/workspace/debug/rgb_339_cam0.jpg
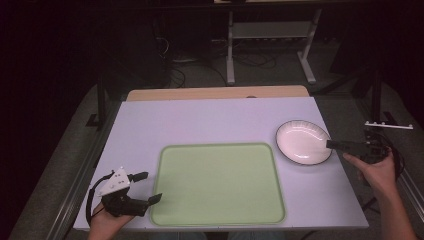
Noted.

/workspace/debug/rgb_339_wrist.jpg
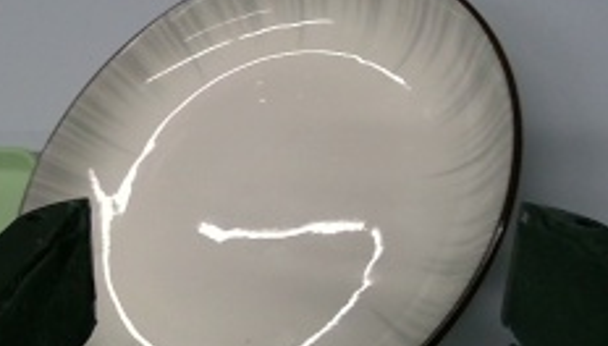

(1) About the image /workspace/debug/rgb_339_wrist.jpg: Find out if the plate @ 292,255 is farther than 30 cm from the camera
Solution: No
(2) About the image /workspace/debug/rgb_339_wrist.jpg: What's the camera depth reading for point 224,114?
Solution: ~23.3 cm
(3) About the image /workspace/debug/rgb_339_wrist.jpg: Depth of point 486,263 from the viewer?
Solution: ~13.6 cm
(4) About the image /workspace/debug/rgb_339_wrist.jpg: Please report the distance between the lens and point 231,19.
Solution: ~23.8 cm
